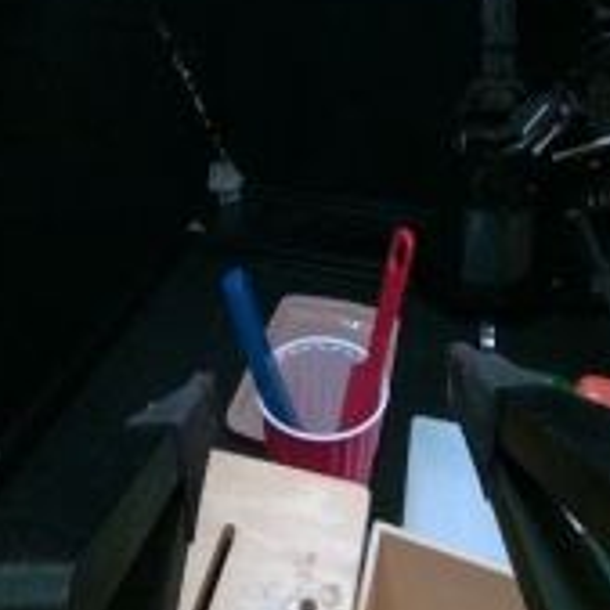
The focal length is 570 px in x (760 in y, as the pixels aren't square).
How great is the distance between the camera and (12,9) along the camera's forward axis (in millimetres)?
473

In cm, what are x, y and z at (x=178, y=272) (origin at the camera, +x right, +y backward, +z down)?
(-16.2, -73.5, -3.1)

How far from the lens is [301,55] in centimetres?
81.3

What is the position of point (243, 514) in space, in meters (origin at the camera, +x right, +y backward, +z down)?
(-0.034, -0.315, 0.087)

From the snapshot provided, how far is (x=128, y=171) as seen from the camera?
65.3 centimetres

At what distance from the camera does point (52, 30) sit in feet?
1.702

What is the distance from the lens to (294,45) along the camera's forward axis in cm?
81.1

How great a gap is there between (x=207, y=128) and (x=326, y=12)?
0.210 metres

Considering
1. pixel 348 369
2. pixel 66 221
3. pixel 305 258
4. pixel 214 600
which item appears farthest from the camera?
pixel 305 258

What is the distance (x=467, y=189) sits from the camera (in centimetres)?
64.7

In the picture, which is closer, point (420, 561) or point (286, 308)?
point (420, 561)

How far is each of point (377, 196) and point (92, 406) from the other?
47.7 centimetres

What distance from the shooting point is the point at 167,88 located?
2.362 feet

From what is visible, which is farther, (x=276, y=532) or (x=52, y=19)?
(x=52, y=19)

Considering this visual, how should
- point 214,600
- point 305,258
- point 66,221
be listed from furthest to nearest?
point 305,258 → point 66,221 → point 214,600

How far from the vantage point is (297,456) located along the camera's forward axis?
372mm

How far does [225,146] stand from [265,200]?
0.089 meters

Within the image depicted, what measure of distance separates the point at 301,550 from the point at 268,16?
652 mm

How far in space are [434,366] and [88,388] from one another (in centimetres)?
35.4

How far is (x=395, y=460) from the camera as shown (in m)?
0.497

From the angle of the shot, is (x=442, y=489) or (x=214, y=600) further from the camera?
(x=442, y=489)

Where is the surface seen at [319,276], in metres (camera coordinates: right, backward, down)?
(0.019, -0.732, -0.028)

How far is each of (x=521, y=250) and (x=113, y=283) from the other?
46.4cm
